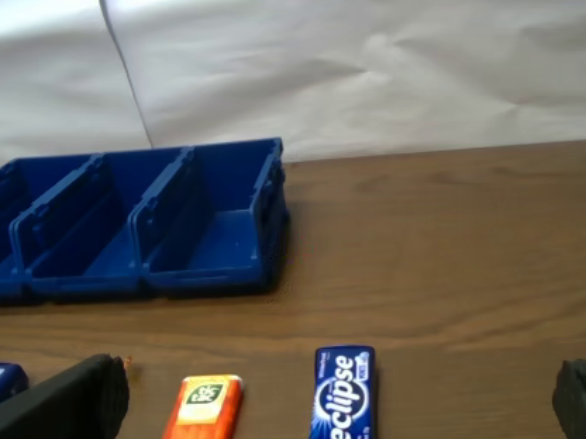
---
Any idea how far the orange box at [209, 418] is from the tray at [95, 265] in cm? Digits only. 25.0
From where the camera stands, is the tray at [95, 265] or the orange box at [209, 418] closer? orange box
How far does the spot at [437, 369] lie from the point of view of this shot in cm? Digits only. 29.9
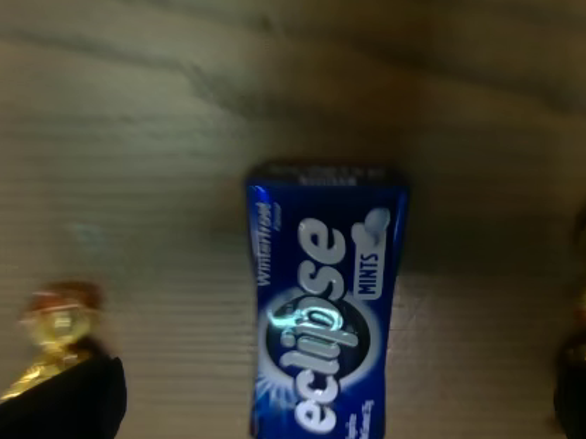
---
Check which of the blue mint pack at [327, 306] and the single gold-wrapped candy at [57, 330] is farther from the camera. single gold-wrapped candy
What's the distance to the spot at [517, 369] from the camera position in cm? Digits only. 14.2
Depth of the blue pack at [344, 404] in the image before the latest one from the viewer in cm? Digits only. 26.3
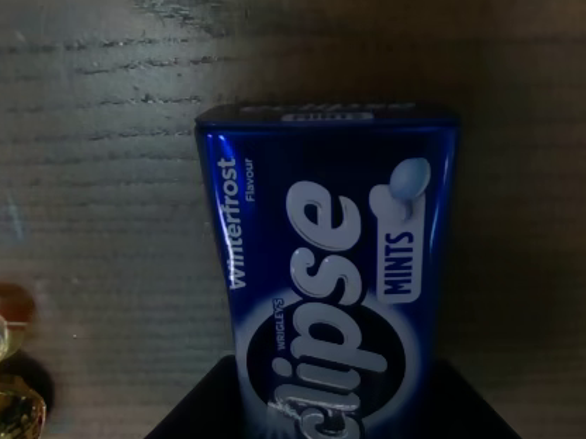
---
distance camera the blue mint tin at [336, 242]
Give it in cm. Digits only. 6.8
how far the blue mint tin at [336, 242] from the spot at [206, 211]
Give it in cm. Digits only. 3.7
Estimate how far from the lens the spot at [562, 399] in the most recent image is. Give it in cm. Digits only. 10.3
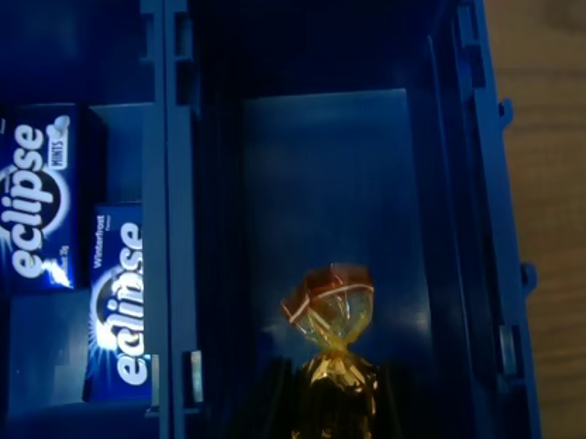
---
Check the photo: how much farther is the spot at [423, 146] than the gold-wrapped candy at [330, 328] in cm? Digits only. 10.2
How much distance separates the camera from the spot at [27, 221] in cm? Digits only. 19.2
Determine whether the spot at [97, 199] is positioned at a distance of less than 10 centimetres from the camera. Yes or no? No
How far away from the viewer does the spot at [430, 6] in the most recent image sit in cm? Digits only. 15.8
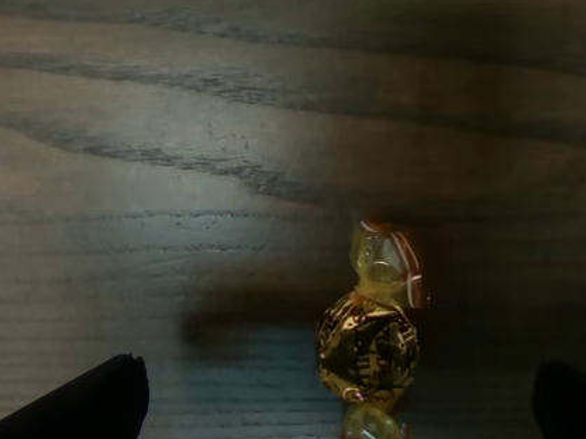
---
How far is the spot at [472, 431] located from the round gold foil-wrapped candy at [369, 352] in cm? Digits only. 4.0
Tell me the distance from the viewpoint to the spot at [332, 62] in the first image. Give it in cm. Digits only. 55.3
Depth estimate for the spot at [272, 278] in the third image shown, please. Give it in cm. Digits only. 7.1
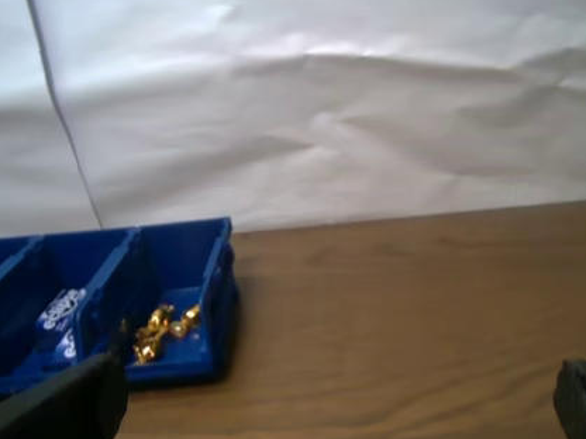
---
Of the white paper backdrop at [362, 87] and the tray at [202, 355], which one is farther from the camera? white paper backdrop
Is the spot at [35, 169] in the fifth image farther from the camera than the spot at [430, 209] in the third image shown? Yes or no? Yes
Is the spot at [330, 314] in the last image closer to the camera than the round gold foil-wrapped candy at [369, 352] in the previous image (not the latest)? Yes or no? No
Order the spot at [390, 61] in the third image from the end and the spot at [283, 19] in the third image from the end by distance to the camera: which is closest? spot at [283, 19] in the third image from the end
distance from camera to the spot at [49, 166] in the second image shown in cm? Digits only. 13.6
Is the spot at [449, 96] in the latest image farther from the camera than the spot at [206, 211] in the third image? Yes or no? Yes
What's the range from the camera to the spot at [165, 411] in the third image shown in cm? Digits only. 11.4
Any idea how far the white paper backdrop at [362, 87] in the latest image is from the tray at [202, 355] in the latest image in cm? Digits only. 35.5
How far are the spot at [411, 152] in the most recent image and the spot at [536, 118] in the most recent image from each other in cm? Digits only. 16.6
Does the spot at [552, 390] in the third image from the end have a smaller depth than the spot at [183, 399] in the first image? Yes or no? Yes
